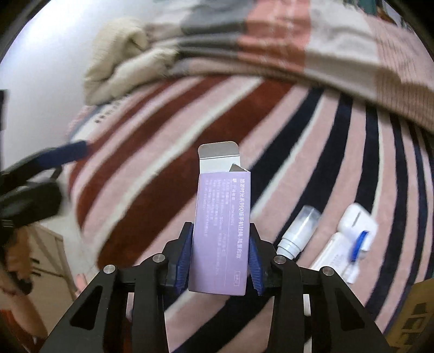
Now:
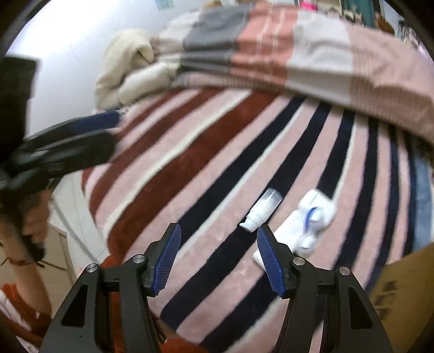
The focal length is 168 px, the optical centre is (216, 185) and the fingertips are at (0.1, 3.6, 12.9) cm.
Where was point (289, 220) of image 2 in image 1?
[331, 246]
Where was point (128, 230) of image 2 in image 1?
[119, 259]
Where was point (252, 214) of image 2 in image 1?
[285, 243]
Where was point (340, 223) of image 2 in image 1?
[379, 243]
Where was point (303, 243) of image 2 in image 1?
[349, 278]
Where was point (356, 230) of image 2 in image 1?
[394, 249]
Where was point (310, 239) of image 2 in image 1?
[356, 271]
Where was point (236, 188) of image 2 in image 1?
[261, 204]
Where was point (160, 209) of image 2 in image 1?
[158, 232]
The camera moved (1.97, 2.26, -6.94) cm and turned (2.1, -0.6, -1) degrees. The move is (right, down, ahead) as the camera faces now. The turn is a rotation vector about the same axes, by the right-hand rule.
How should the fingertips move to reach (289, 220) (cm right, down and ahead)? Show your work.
In image 1: (331, 246)
Lens distortion: too large to triangulate
Depth by eye ≈ 18.8 cm
Right of the camera ≈ 8.9 cm
Down from the camera ≈ 4.2 cm
From the fingertips = (right, down, depth) - fingertips = (8.9, 4.2, 18.8) - (0.1, 3.6, 12.9) = (8.8, 0.6, 5.9) cm
Between the fingers? no
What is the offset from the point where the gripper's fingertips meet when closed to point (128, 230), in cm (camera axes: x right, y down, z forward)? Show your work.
In image 1: (119, 259)
Lens distortion: too large to triangulate
Depth by eye ≈ 23.9 cm
Right of the camera ≈ -14.3 cm
Down from the camera ≈ 7.4 cm
From the fingertips = (right, down, depth) - fingertips = (-14.3, 7.4, 23.9) - (0.1, 3.6, 12.9) = (-14.4, 3.8, 11.0) cm
Between the fingers? no
